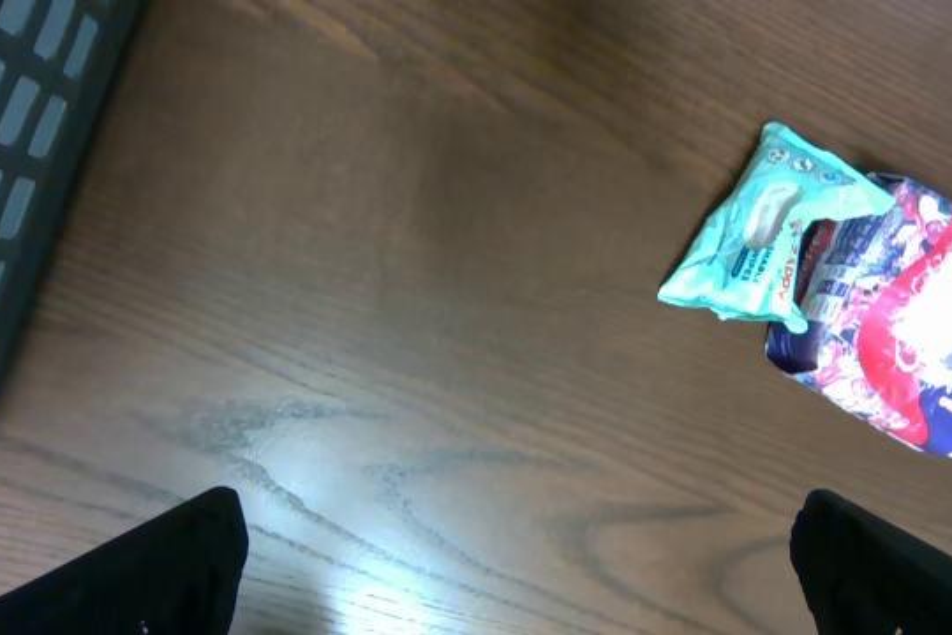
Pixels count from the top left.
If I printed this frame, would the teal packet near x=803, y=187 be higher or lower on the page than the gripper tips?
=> higher
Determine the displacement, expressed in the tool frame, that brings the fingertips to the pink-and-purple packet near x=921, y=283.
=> right 21.9 cm, down 4.6 cm, forward 21.6 cm
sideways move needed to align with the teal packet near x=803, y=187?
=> right 15.9 cm
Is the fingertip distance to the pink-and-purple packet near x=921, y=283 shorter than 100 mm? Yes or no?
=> no
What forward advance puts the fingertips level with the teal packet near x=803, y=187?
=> 24.7 cm
